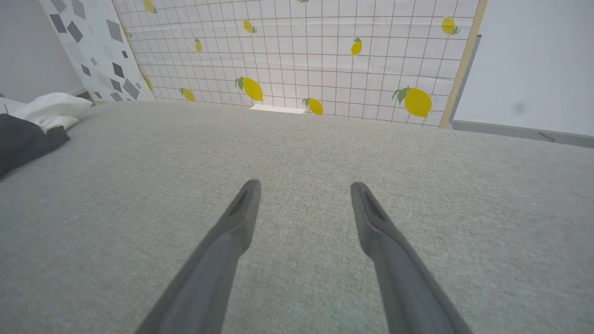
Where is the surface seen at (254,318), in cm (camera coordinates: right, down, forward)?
(-2.1, 7.5, 11.2)

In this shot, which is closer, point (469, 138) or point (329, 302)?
point (329, 302)

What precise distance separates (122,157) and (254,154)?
14.5cm

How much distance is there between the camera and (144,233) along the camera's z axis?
0.515ft

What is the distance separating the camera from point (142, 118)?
33.9cm

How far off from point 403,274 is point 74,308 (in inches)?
6.68

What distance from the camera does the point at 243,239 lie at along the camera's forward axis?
8.2 cm

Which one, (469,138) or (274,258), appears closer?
(274,258)

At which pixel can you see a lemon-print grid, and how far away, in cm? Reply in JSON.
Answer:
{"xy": [297, 56], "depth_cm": 76.5}

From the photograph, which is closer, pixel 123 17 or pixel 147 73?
pixel 123 17

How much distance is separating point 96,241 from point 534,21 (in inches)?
42.58

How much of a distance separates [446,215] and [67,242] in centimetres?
26.6

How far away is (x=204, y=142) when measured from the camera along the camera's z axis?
25.8 centimetres

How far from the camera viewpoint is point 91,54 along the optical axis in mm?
1093

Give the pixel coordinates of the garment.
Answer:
(32, 120)

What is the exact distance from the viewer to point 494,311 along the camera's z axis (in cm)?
10.5

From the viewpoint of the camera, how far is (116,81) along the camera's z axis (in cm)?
115.2

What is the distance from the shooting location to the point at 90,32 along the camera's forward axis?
1005 millimetres

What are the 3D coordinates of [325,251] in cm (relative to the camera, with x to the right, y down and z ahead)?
(1.7, 5.1, 13.8)
